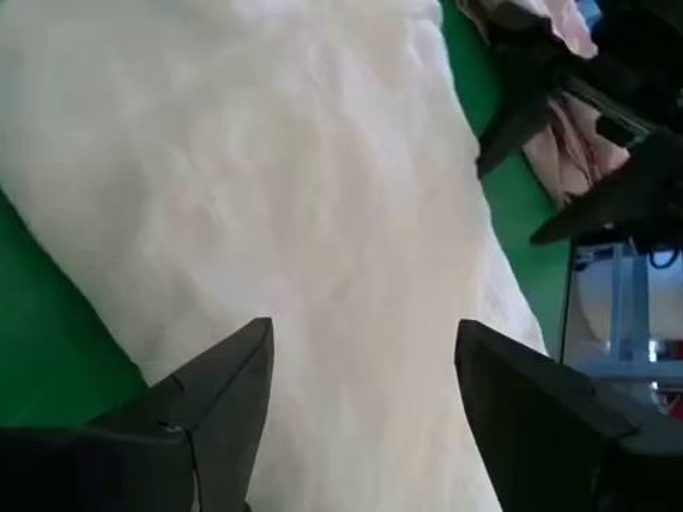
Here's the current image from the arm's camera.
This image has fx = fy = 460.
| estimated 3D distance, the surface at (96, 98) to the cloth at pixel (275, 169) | 67 millimeters |
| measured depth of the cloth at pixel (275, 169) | 176 millimeters |
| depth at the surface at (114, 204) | 127 millimeters |
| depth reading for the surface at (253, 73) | 173 millimeters |
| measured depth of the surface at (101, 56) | 134 millimeters |
